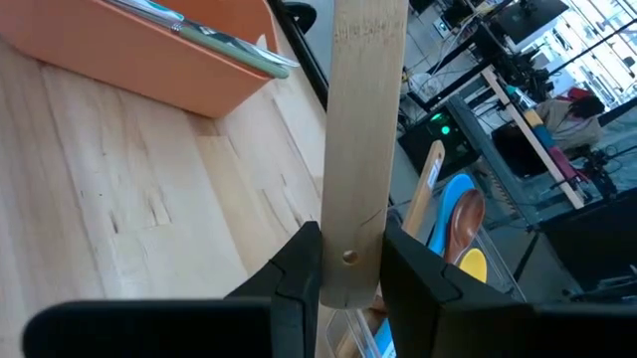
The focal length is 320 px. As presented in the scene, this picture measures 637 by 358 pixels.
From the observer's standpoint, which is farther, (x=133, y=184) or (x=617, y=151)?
(x=617, y=151)

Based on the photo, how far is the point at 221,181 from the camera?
0.958 ft

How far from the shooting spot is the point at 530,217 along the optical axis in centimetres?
281.9

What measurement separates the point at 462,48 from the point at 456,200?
3.70 metres

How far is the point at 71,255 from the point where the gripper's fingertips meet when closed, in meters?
0.18

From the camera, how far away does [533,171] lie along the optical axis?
2819mm

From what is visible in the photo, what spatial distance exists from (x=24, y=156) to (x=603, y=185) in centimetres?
343.7

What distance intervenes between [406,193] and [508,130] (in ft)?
3.88

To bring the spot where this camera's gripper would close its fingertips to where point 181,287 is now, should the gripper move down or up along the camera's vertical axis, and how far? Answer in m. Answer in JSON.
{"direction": "down", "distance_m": 0.056}

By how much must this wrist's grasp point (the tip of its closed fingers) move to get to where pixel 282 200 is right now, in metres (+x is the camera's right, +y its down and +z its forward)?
(-0.048, 0.001, 0.223)

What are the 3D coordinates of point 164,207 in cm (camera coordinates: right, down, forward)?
(-11.7, 2.0, 24.4)

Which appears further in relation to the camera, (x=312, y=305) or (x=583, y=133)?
(x=583, y=133)

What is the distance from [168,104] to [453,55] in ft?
12.50

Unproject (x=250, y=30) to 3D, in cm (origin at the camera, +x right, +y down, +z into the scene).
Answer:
(-7.3, -16.0, 34.2)

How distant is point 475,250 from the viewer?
1.080 ft

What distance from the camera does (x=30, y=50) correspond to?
8.80 inches

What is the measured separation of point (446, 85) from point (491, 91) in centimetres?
58.3

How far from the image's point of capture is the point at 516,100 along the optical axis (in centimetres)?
268.7

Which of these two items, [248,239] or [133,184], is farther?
[248,239]

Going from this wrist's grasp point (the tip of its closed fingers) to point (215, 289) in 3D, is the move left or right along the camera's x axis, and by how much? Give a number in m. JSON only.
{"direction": "left", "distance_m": 0.087}

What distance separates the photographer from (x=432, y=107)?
134.10 inches

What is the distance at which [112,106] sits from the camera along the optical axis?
0.26 meters

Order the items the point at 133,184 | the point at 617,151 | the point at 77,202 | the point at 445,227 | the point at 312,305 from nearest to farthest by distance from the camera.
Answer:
the point at 312,305, the point at 77,202, the point at 133,184, the point at 445,227, the point at 617,151

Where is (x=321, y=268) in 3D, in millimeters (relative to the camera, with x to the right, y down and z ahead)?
(1, 25, 92)

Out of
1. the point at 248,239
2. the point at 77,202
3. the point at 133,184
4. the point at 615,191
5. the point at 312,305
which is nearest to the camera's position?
the point at 312,305

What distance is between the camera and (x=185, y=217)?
0.827 ft

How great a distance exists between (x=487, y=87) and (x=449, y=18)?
201.1 centimetres
